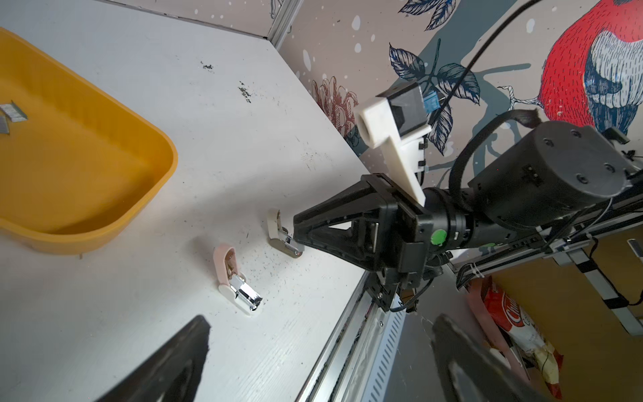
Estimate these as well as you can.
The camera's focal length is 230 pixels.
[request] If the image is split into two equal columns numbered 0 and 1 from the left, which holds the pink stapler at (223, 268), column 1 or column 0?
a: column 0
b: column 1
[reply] a
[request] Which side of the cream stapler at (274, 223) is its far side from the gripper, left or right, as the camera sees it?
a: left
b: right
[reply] a
